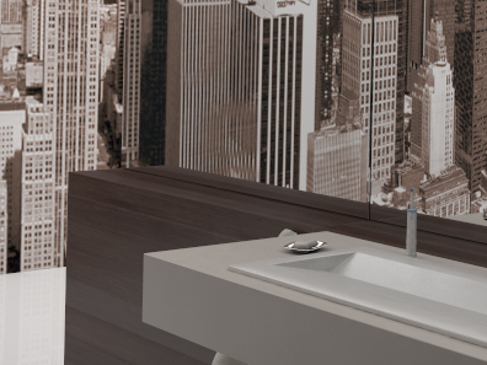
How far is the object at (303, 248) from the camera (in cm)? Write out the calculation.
Endpoints: (285, 248), (325, 245)
Physical size ≈ 7.8 cm
Apparent size = √((325 - 285)² + (248 - 245)²) = 40 px
Focal length ≈ 1090 px
Depth = focal length × physical size / apparent size = 1090 × 7.8 / 40 = 212.6 cm
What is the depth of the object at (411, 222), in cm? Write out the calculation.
Endpoints: (411, 188), (411, 257)
Physical size ≈ 13.3 cm
Apparent size = 257 - 188 = 69 px
Depth = focal length × physical size / apparent size = 1090 × 13.3 / 69 = 210.1 cm
